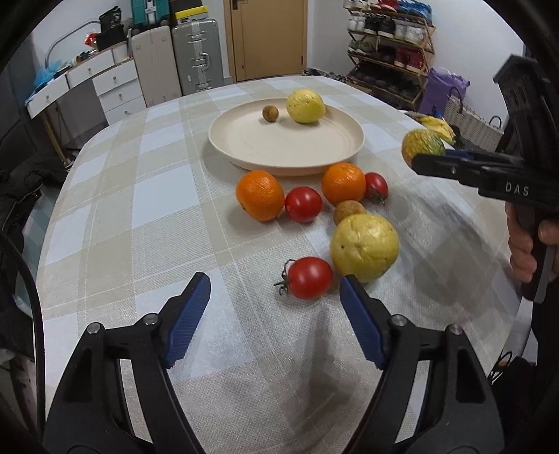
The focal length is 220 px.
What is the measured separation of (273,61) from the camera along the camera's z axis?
2.415 metres

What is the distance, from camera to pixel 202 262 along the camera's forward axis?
19.2 centimetres

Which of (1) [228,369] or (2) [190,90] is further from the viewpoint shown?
(2) [190,90]

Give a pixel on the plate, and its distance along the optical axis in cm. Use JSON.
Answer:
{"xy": [245, 147], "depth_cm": 30.6}

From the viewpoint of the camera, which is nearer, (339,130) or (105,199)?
(105,199)

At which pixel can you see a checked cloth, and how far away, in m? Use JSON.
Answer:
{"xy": [147, 210], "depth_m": 0.238}

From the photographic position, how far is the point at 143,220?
228mm

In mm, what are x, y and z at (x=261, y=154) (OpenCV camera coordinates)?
(-18, -92, 295)

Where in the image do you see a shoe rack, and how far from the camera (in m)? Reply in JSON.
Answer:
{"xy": [388, 52], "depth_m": 1.234}

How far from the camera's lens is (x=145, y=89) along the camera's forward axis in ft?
4.552

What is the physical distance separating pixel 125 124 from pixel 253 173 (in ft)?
1.616

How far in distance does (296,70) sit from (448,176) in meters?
3.364

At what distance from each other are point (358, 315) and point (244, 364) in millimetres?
106

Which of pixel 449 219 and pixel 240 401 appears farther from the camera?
pixel 449 219

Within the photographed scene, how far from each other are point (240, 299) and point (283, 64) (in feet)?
10.770

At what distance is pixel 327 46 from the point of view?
2.185m

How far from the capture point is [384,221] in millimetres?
151

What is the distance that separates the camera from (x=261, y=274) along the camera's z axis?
0.184m

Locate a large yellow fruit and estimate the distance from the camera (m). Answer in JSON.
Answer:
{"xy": [364, 247], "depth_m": 0.140}

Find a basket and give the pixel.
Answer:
(468,122)

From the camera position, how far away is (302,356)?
5.49 inches

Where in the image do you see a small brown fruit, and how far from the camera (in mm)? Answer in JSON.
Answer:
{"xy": [270, 114], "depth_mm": 343}

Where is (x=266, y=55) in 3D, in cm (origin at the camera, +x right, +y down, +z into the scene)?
(-9.6, -223.8, 230.0)
